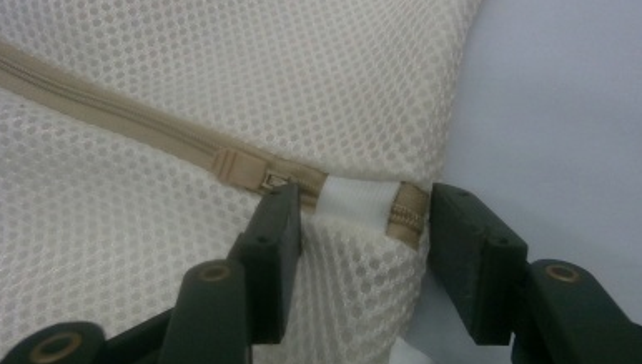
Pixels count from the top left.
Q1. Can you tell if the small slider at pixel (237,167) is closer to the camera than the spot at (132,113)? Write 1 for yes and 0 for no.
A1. 1

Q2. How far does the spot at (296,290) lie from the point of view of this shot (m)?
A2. 0.104 metres from the camera.

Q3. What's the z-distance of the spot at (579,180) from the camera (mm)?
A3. Its depth is about 126 millimetres.

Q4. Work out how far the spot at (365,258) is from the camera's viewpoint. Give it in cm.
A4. Around 9.4 centimetres.

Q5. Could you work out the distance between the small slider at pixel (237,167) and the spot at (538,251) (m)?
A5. 0.110 metres

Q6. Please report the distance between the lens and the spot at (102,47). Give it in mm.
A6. Roughly 159 millimetres from the viewpoint.

